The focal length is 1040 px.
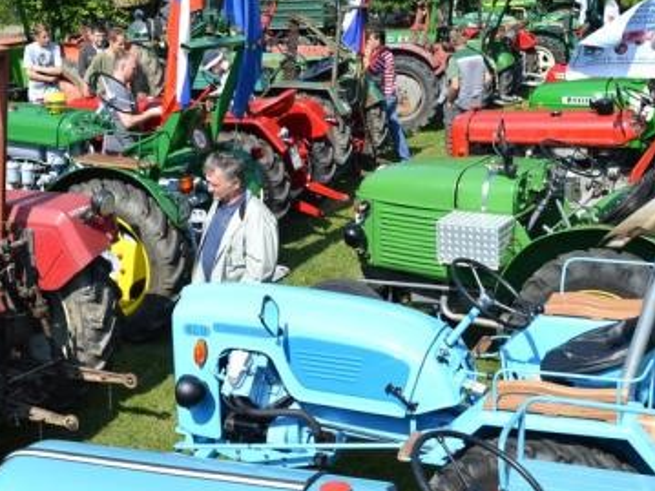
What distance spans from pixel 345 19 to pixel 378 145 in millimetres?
1684

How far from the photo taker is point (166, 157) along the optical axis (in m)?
7.07

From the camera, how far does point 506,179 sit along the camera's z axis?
6529 mm

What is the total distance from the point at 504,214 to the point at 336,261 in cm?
210

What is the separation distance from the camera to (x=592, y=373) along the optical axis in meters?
3.99

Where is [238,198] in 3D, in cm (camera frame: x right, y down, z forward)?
(-42, -22, 486)

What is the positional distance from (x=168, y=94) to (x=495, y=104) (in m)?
7.76

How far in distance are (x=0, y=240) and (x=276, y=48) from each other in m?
7.78

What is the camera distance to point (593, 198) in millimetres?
7344

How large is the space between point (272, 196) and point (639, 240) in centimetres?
331

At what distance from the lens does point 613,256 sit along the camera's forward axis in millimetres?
5555

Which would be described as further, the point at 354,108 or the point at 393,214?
the point at 354,108

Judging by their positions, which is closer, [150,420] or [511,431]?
[511,431]

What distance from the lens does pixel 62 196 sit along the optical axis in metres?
5.58

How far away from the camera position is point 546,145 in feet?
28.3

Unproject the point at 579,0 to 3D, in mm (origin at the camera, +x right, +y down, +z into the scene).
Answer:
(4127, -4008, 17230)

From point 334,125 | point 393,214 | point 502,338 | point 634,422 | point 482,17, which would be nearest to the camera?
point 634,422

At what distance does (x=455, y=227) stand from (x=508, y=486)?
310 cm

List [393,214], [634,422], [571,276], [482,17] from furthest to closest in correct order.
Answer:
1. [482,17]
2. [393,214]
3. [571,276]
4. [634,422]

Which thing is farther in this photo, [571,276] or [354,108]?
[354,108]

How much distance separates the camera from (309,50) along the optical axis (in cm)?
1282

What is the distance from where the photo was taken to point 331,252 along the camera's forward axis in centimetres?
846

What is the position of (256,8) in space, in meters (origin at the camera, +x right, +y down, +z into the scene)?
(-0.49, -1.64, 7.20)
